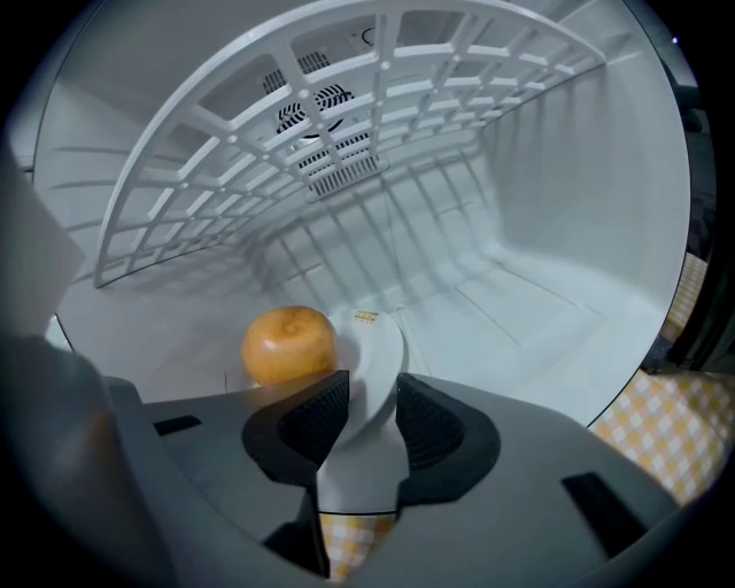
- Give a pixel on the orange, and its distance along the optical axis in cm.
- 289,341, 11 cm
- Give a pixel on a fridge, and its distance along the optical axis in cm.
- 517,310, 12 cm
